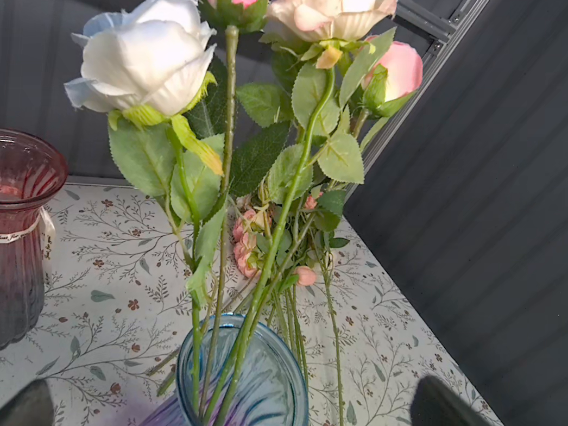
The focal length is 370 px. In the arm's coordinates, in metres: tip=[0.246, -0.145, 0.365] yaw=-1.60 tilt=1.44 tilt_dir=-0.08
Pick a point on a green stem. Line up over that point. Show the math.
Green stem: at (244, 337)
Spot straight below the gripper: below the picture
Error right in the picture ≈ 0.070 m
Error up in the picture ≈ 0.126 m
Picture right, in the arm's axes = (cos(yaw), sin(yaw)) = (cos(-1.60), sin(-1.60)) = (-0.029, -1.000)
Picture up, in the arm's axes = (-sin(yaw), cos(yaw)) = (1.000, -0.029)
Move = error right × picture right + error up × picture up = 0.070 × (-0.029, -1.000) + 0.126 × (1.000, -0.029) = (0.124, -0.074) m
New position = tip + move = (0.246, -0.145) + (0.124, -0.074) = (0.370, -0.219) m
Length of the move = √(0.124² + (-0.074)²) = 0.144 m
Lined up to begin with (within 0.02 m)? 0.144 ≥ 0.02, so no
